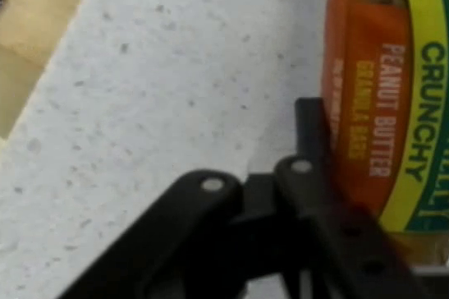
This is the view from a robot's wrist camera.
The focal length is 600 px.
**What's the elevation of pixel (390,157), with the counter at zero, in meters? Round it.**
0.06m

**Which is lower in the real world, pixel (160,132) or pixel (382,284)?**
pixel (160,132)

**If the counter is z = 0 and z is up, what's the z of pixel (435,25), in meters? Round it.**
0.06m

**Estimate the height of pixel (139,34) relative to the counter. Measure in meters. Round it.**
0.00m

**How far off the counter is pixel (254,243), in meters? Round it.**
0.08m

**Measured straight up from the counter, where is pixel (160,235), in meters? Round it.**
0.09m

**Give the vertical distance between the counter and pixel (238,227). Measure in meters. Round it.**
0.08m

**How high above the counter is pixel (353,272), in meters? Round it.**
0.11m

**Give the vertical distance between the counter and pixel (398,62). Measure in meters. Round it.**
0.06m

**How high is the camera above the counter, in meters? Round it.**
0.18m

